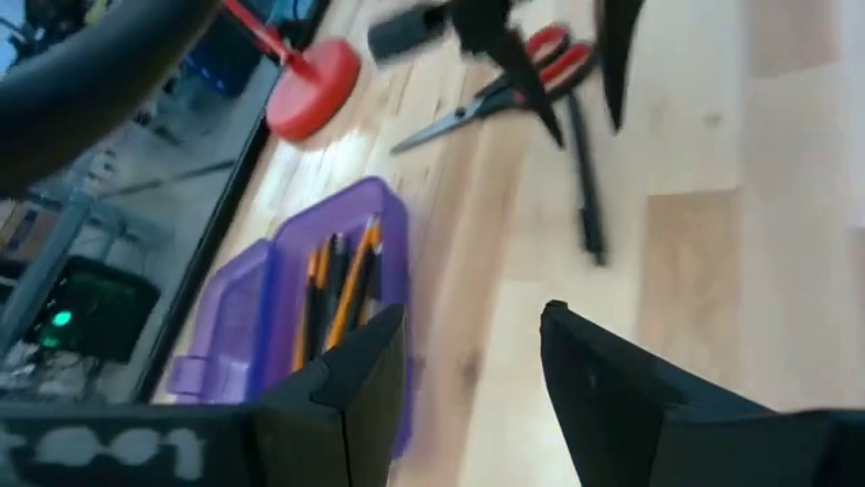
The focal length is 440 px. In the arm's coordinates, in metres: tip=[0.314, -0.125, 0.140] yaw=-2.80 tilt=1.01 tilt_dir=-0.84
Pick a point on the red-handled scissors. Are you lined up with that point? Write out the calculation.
Red-handled scissors: at (495, 100)
Spot straight below the gripper: (616, 419)
Gap right in the image ≈ -0.040 m
Gap up in the image ≈ 0.251 m
Image right, in the arm's axes = (cos(yaw), sin(yaw)) = (cos(-2.80), sin(-2.80)) = (-0.942, -0.335)
Image up, in the arm's axes = (-sin(yaw), cos(yaw)) = (0.335, -0.942)
Move = gap right × image right + gap up × image up = -0.040 × (-0.942, -0.335) + 0.251 × (0.335, -0.942) = (0.122, -0.223) m
New position = tip + move = (0.314, -0.125) + (0.122, -0.223) = (0.436, -0.348) m
Length of the move = √(0.122² + (-0.223)²) = 0.254 m
Lined up (within 0.02 m)? 0.254 ≥ 0.02, so no
